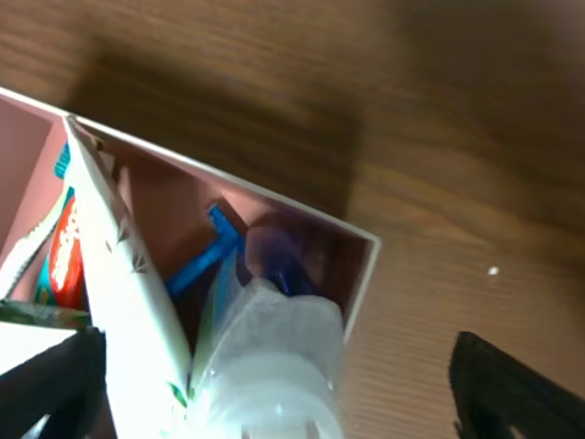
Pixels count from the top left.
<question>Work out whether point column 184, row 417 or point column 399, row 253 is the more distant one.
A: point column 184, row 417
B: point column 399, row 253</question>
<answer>B</answer>
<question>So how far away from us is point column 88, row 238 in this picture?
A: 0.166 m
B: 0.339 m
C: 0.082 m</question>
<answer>A</answer>
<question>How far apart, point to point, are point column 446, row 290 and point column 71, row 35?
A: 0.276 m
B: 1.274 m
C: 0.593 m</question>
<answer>A</answer>
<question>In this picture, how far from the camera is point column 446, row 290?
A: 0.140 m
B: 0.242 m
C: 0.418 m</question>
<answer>B</answer>
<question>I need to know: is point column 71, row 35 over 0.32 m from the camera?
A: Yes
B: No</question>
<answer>B</answer>
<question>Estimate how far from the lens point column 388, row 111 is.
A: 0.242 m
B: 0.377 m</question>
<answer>A</answer>
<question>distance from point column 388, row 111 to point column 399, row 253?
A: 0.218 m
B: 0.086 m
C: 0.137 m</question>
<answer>B</answer>
